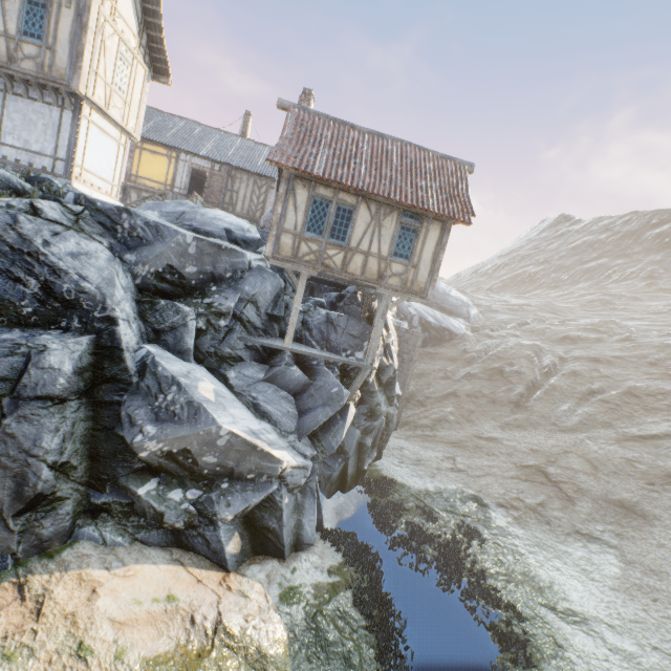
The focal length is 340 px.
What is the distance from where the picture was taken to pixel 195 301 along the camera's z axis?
11.3 m

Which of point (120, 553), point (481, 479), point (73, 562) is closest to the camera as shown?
point (73, 562)

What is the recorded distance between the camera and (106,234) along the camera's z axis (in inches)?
361

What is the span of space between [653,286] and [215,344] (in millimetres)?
86806

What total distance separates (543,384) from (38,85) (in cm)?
3669

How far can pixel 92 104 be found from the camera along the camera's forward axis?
496 inches

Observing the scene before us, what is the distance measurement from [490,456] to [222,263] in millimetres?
19709

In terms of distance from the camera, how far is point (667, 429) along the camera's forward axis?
22.1m

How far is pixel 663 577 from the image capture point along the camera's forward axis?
520 inches

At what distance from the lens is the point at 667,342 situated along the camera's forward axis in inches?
1339

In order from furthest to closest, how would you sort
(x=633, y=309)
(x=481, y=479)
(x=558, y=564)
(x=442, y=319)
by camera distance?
(x=633, y=309), (x=442, y=319), (x=481, y=479), (x=558, y=564)

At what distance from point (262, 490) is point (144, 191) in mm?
20809

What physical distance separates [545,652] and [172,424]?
12.8 metres

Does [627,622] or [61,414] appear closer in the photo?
[61,414]

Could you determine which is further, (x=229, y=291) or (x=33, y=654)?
(x=229, y=291)

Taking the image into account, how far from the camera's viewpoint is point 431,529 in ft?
48.9

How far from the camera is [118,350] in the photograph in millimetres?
8312

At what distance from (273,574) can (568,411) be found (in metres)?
25.5

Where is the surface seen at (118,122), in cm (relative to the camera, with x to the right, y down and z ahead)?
(-902, -889, 1398)

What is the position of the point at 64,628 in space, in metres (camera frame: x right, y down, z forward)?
(-4.99, 5.39, 6.18)

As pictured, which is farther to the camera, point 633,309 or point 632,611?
point 633,309

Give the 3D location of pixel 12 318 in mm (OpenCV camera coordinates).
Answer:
(-7102, -380, 7367)

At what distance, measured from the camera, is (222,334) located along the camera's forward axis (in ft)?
39.0
